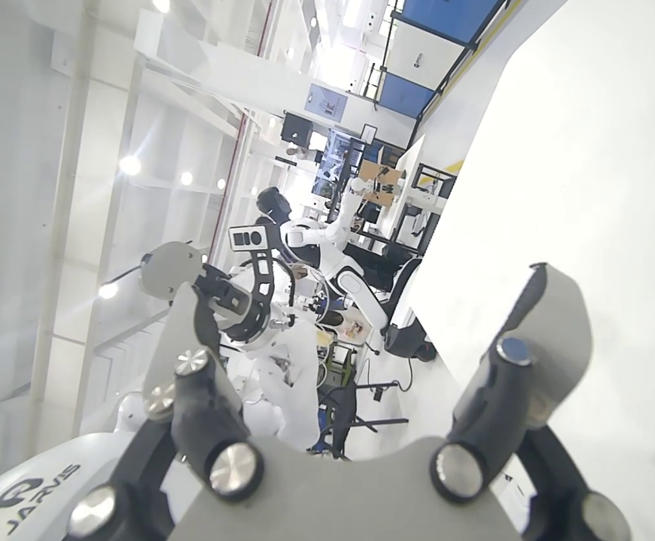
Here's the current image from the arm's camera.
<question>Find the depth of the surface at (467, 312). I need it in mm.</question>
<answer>From the viewpoint of this photo, the surface at (467, 312) is 415 millimeters away.</answer>
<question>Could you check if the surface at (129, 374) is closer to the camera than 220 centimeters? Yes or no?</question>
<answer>No</answer>
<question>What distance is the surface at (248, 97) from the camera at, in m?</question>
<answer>From where the picture was taken, the surface at (248, 97) is about 4.170 meters away.</answer>
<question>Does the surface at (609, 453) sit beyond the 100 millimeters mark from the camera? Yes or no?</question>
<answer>Yes</answer>
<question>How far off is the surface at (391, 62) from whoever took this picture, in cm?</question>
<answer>The distance from the camera to the surface at (391, 62) is 360.9 centimeters.</answer>
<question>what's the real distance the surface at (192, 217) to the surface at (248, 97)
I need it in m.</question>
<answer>Measured in 3D, the distance from the surface at (192, 217) to the surface at (248, 97) is 2.136 meters.</answer>
